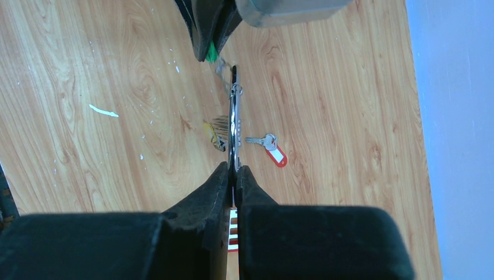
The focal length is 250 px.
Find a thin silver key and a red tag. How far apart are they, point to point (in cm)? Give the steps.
Thin silver key: pixel (268, 141), depth ~ 39.1 cm
Red tag: pixel (277, 154), depth ~ 39.9 cm
Difference in the image plane ~ 2.6 cm
Depth difference = 39.9 - 39.1 = 0.8 cm
Distance = sqrt(difference in the image plane**2 + depth difference**2) = sqrt(2.6**2 + 0.8**2) = 2.7 cm
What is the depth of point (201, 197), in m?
0.094
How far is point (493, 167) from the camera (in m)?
0.462
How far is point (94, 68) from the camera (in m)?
0.298
